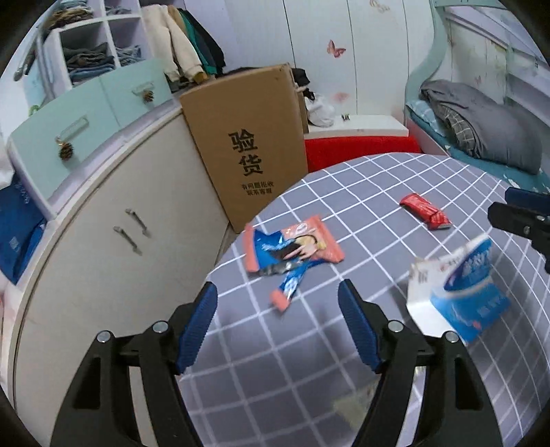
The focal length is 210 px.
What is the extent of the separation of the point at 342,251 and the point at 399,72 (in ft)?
5.066

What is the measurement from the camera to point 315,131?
3.670ft

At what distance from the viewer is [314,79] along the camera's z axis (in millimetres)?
1127

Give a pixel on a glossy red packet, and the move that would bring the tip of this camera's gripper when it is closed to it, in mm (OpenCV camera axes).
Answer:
(426, 210), offset (166, -55, 60)

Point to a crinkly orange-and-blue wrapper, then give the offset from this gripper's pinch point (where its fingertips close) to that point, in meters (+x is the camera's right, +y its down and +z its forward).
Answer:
(292, 251), offset (0.015, -0.015, 0.063)

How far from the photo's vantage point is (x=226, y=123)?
0.751 meters

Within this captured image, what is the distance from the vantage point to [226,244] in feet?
3.848

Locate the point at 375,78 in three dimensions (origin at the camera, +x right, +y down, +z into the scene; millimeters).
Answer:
(665, -1022, 1042)

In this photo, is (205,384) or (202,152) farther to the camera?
(202,152)

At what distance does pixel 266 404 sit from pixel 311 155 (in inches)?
47.77

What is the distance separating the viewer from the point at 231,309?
17.5cm

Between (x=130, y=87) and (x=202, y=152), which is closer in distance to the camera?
(x=130, y=87)

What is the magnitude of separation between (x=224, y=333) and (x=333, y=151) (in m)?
1.182

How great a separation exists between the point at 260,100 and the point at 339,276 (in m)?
0.730

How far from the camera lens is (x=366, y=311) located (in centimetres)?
8.4

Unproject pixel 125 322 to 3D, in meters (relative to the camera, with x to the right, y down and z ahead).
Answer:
(-0.433, 0.266, 0.447)

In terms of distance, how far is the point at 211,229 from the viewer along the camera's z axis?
101.2 cm

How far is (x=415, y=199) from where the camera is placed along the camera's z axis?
0.687 feet

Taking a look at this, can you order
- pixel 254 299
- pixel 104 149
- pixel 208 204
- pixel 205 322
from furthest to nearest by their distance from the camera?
pixel 208 204, pixel 104 149, pixel 254 299, pixel 205 322
